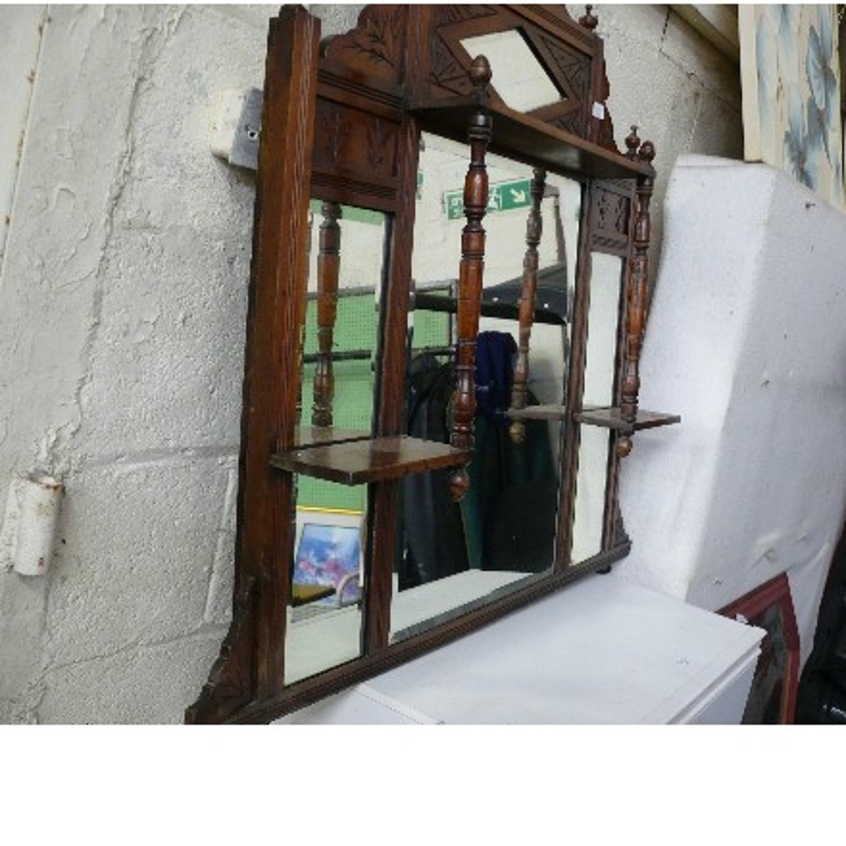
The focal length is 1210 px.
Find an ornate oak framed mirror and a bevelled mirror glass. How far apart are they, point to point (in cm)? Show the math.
Ornate oak framed mirror: at (429, 341), depth ≈ 185.7 cm
Bevelled mirror glass: at (335, 414), depth ≈ 174.7 cm
Offset in the image plane ≈ 17.0 cm
Depth offset = 185.7 - 174.7 = 11.0 cm
Total distance = sqrt(offset in the image plane^2 + depth offset^2) = sqrt(17.0^2 + 11.0^2) = 20.2 cm
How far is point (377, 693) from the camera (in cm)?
178.0
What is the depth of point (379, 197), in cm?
174.9
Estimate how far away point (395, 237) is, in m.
1.776
